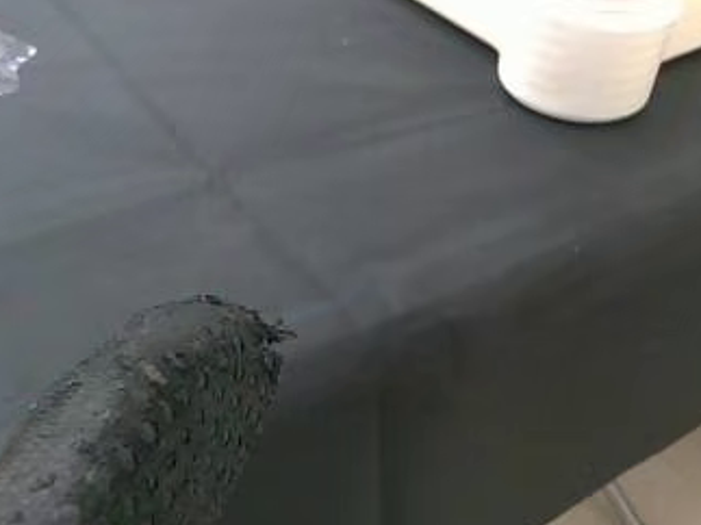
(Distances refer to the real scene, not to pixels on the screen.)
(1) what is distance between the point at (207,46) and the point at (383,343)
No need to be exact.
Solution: Roughly 14 centimetres.
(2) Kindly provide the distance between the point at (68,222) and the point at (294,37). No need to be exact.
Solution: About 11 centimetres.
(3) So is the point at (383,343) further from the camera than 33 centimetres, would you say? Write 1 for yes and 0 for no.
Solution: 0
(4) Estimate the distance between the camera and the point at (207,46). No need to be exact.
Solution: 29 centimetres from the camera.
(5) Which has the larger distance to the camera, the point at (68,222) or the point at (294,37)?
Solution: the point at (294,37)
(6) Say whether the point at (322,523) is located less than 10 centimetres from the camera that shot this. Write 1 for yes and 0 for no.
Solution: 0
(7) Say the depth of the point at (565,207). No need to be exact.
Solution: Estimated at 23 centimetres.
